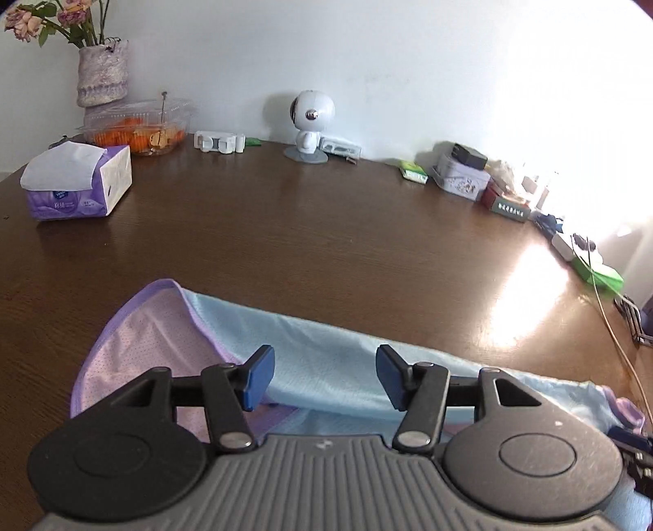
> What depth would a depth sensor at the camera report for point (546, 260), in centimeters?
approx. 45 cm
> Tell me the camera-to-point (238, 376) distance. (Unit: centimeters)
approx. 10 cm
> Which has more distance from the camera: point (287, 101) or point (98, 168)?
point (287, 101)
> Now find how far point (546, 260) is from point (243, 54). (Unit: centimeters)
approx. 72 cm
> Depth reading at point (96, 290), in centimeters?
approx. 23 cm
